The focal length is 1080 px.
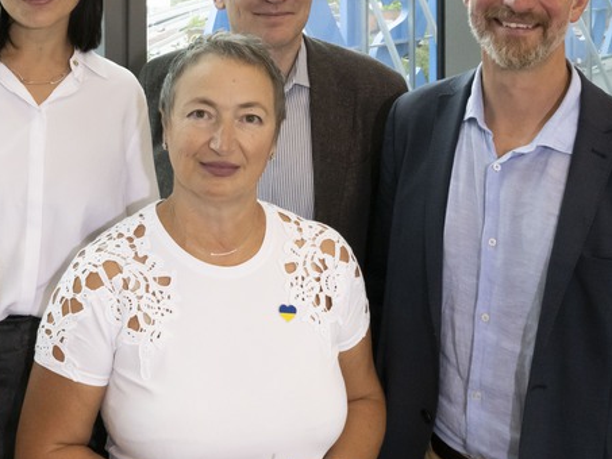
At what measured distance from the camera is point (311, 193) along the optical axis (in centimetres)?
262

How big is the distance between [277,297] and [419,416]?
534 mm

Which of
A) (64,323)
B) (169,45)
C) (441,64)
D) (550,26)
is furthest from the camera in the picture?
(441,64)

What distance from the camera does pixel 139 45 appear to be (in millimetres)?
2959

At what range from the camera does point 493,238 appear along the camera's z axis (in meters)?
2.31

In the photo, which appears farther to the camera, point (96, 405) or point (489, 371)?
point (489, 371)

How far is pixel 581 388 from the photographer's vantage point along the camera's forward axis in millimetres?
2236

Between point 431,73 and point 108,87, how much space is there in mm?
2429

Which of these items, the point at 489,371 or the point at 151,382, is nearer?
the point at 151,382

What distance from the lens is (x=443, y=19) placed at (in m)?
4.58

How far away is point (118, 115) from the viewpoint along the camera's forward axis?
7.95 ft

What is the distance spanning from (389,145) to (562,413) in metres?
0.71

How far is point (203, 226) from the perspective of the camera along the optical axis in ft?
6.66

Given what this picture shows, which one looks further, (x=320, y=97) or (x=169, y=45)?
(x=169, y=45)

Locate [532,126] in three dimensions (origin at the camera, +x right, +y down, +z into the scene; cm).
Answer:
(48, -22, 233)

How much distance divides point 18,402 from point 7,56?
0.77 meters

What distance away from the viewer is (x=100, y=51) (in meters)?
2.88

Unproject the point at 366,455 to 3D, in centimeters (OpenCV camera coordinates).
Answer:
(12, 45, 219)

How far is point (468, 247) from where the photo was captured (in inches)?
92.9

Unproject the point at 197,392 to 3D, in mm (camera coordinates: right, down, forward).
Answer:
(-195, 294, 1947)

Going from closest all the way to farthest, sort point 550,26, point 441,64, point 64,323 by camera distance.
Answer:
point 64,323
point 550,26
point 441,64

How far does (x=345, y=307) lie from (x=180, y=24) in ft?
4.54

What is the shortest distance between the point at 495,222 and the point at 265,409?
2.20 ft
